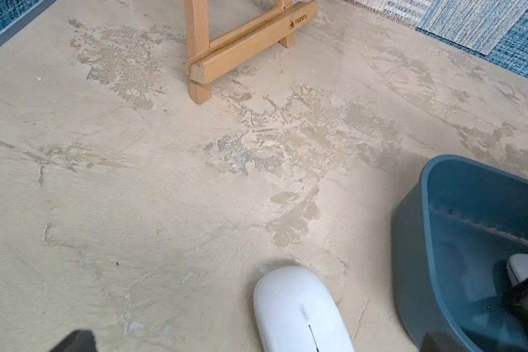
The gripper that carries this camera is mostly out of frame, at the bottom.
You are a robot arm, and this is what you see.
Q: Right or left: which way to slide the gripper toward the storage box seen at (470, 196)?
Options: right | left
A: right
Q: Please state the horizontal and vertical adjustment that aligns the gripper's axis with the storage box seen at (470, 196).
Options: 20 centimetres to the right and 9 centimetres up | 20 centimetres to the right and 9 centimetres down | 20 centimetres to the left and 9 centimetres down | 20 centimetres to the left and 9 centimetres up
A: 20 centimetres to the right and 9 centimetres down
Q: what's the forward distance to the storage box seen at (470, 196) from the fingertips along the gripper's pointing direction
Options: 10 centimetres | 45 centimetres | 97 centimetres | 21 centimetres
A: 21 centimetres
